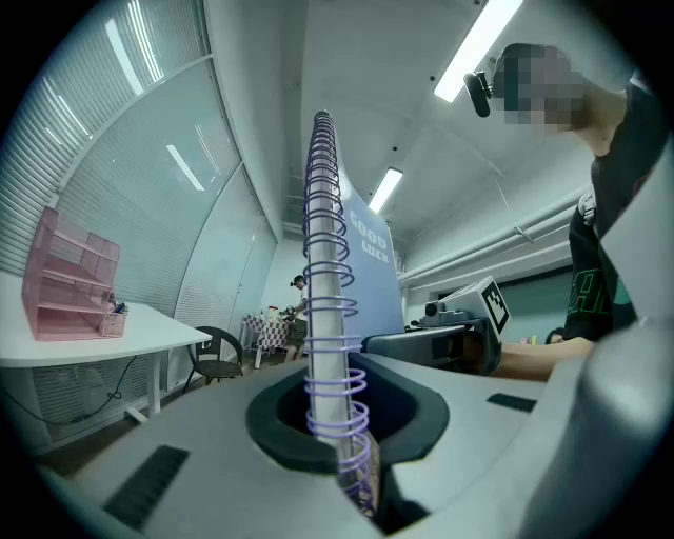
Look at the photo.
The distance separating the surface at (206, 212) and the surface at (265, 347) is roughly 2.09 meters.
The distance between the lens and the surface at (269, 299) is 3.12 meters.
The camera is separated from the surface at (271, 165) by 1.96 meters.
The surface at (448, 215) appears at a camera distance of 2.67 meters.
The distance between the lens and the surface at (246, 348) is 2.57 meters.
